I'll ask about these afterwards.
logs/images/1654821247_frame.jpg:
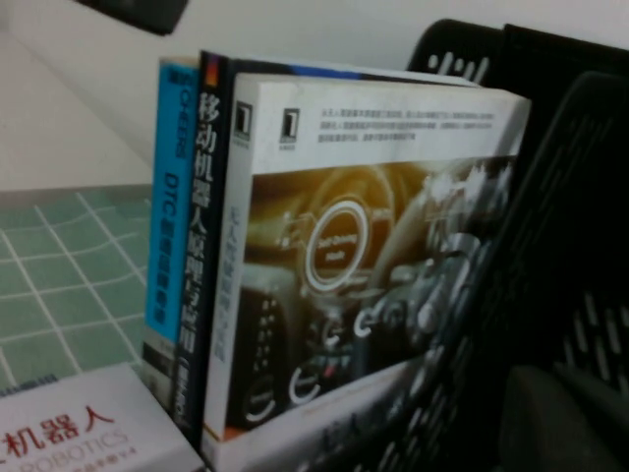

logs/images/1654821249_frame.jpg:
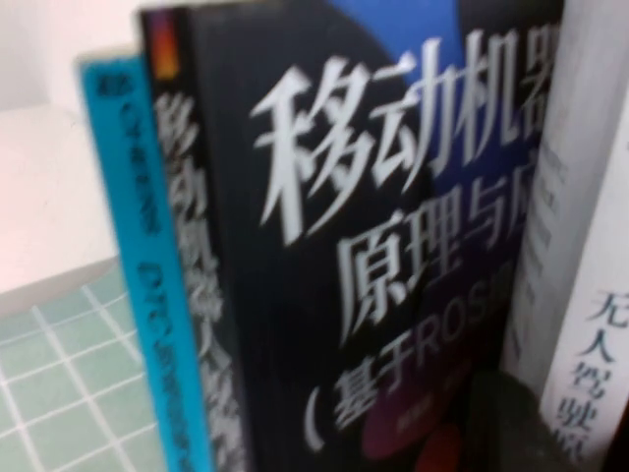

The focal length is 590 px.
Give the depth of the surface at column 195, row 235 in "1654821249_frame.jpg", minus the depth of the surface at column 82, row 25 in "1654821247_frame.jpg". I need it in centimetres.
-75.6
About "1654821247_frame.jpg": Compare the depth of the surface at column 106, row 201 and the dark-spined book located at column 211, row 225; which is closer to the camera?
dark-spined book located at column 211, row 225
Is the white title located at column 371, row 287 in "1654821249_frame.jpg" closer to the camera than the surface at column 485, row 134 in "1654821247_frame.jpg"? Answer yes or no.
yes
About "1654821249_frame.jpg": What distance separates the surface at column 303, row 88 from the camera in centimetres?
9.2
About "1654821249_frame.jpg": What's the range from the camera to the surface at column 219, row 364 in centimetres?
10.5
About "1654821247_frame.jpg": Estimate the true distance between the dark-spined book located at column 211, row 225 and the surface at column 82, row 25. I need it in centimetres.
77.6
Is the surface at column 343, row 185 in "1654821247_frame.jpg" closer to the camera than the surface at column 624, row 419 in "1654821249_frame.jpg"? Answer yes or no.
no
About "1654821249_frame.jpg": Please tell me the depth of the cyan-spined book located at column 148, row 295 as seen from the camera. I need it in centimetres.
11.4
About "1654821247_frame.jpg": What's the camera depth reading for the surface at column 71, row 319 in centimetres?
42.9
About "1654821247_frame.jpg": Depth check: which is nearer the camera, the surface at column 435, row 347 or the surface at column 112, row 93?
surface at column 435, row 347
